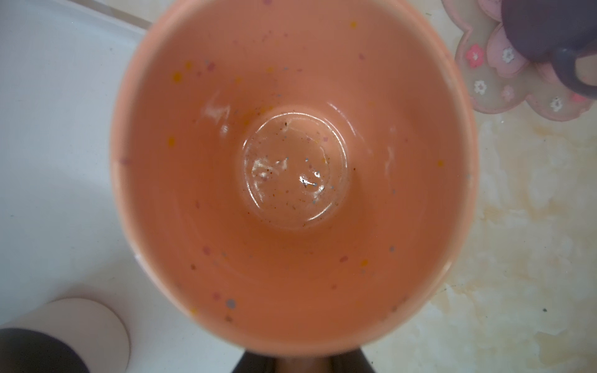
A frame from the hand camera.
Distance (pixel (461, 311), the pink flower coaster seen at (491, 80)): 17.0 centimeters
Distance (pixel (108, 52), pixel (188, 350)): 19.1 centimeters
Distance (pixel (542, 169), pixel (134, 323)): 32.2 centimeters
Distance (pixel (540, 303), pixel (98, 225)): 33.9 centimeters
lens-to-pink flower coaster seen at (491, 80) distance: 16.0 centimeters
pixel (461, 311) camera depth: 16.6 centimeters
